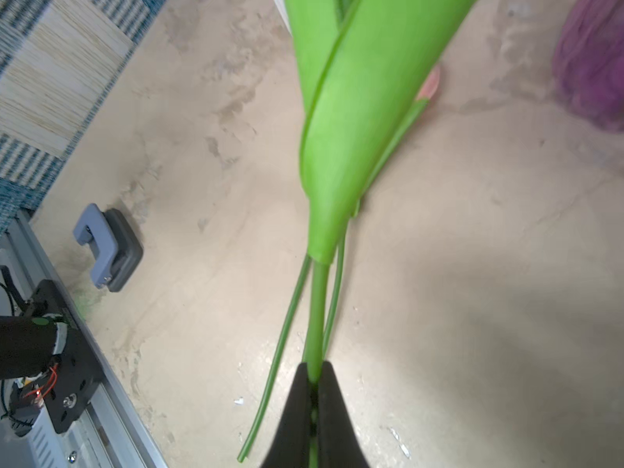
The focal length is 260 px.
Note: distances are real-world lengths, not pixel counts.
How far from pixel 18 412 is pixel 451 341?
0.51 metres

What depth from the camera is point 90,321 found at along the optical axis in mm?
330

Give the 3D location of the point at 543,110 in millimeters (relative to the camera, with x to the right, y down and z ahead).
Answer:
(171, -85, 191)

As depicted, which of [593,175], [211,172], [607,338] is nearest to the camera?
[607,338]

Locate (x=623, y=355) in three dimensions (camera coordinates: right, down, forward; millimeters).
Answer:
(172, 62, 144)

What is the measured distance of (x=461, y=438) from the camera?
0.528ft

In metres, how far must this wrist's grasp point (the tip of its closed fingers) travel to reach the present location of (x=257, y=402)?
0.15

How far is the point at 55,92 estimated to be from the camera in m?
0.47

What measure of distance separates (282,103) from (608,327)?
0.31 meters

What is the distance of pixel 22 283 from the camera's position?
0.42m

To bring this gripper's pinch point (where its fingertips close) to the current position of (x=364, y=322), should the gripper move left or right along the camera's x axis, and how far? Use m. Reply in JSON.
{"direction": "right", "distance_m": 0.038}

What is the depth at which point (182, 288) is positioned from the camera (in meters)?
0.28

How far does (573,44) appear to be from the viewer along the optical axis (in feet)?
0.58

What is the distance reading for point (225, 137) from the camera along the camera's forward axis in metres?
0.32

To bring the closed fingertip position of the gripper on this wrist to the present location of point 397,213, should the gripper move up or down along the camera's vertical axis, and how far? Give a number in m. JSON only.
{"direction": "up", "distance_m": 0.065}

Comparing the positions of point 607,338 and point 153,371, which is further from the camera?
point 153,371

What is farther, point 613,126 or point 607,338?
point 613,126

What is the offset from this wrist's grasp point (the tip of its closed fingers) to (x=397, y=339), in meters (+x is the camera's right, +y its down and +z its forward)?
(0.060, 0.021, 0.093)

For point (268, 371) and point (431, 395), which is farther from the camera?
point (268, 371)

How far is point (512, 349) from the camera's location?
0.16m

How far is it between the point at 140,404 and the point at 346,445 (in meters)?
0.29

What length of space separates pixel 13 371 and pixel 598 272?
1.737 ft

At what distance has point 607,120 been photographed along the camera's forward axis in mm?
174

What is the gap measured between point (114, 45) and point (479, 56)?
62.7 centimetres

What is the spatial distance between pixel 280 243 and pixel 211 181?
0.409 feet

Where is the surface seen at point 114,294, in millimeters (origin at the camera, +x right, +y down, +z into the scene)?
(-243, 70, 325)

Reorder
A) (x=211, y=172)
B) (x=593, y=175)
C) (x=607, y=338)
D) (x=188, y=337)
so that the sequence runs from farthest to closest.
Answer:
1. (x=211, y=172)
2. (x=188, y=337)
3. (x=593, y=175)
4. (x=607, y=338)
